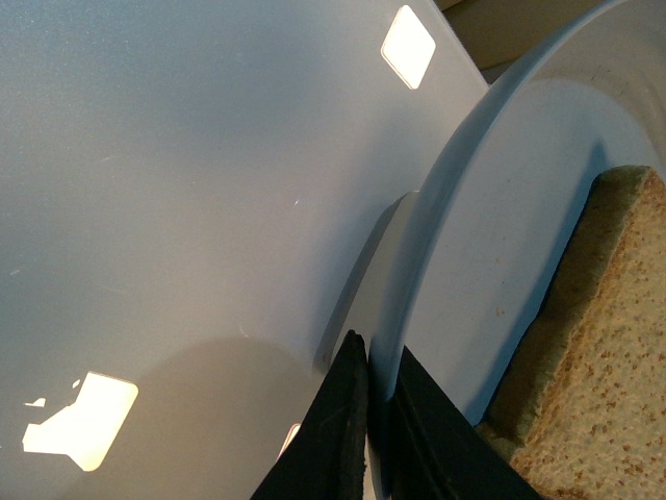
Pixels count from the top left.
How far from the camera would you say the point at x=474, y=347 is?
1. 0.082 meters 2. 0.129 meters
2
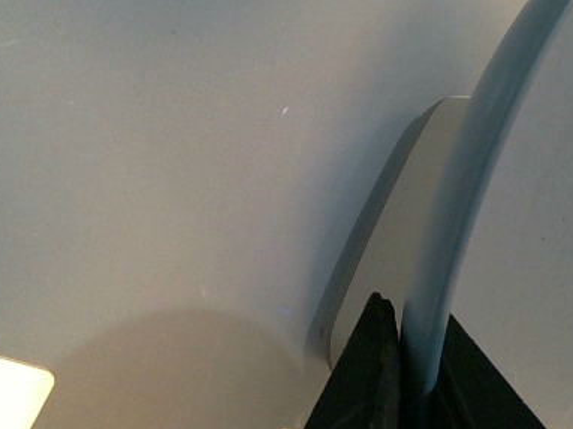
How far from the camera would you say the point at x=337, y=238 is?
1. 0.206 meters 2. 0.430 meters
2
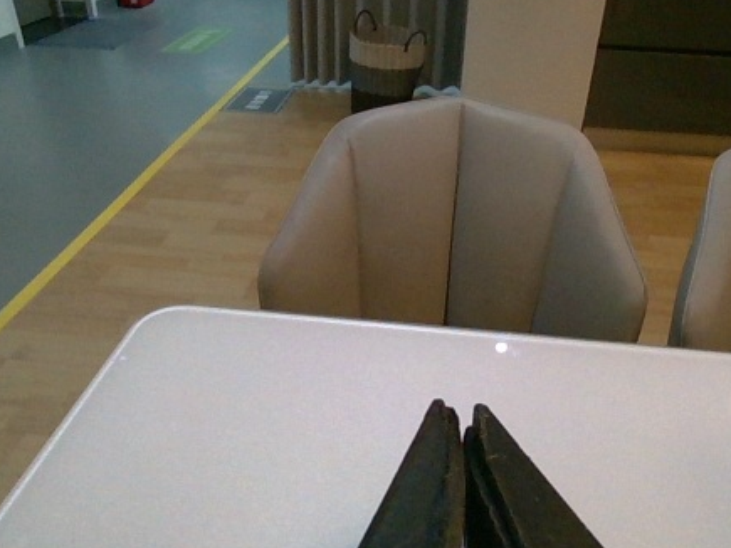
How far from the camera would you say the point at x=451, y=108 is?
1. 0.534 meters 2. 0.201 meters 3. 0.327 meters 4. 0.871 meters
4
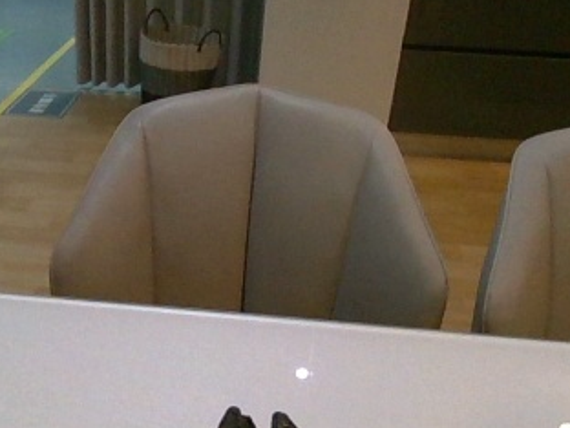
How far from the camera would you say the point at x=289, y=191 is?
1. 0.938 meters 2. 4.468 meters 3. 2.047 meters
1
